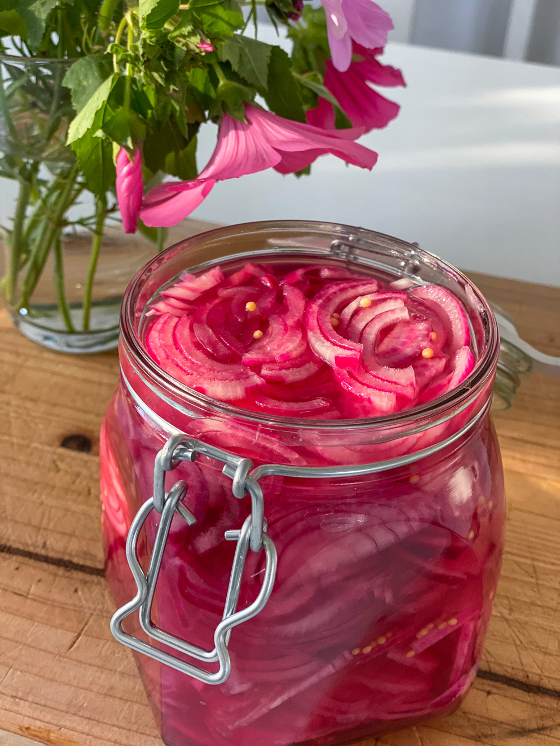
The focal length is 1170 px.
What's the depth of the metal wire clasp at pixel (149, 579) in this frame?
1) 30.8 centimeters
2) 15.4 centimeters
1)

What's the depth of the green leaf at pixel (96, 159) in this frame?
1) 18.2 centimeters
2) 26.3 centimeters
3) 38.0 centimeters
3)

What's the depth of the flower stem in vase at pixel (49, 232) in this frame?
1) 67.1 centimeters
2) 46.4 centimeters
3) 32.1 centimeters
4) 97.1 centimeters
2)

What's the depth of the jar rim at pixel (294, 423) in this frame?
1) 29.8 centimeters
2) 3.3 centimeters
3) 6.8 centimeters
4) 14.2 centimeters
1)

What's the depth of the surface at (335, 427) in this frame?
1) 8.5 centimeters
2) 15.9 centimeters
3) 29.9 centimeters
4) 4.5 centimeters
3)

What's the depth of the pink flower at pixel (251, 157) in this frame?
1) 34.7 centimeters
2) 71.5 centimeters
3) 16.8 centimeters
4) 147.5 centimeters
1)

